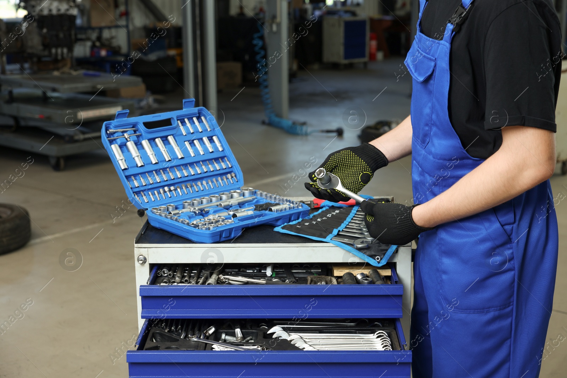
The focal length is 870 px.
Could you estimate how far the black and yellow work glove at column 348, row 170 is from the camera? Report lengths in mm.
That's 1811 mm.
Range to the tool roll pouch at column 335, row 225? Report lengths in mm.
Its depth is about 1769 mm.
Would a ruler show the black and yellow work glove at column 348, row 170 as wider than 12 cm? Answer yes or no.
No.
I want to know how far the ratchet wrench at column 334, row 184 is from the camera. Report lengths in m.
It's about 1.703 m away.
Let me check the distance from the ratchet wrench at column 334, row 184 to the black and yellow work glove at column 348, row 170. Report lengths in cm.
Roughly 11.7 cm in a straight line.
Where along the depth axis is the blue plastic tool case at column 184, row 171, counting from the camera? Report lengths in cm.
The depth is 199.8 cm.
